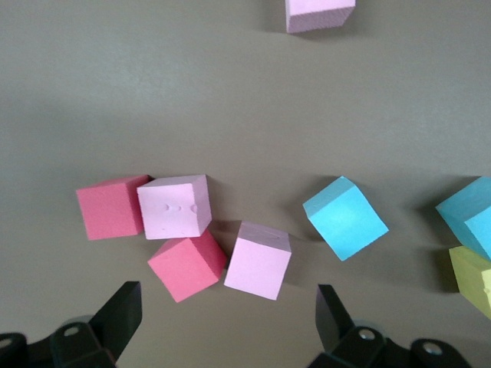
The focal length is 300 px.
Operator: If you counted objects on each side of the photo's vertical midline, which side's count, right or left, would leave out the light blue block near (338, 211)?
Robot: Left
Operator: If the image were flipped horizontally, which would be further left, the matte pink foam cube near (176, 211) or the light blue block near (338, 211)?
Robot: The light blue block
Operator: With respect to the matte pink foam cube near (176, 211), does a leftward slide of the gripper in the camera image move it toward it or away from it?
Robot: Toward it
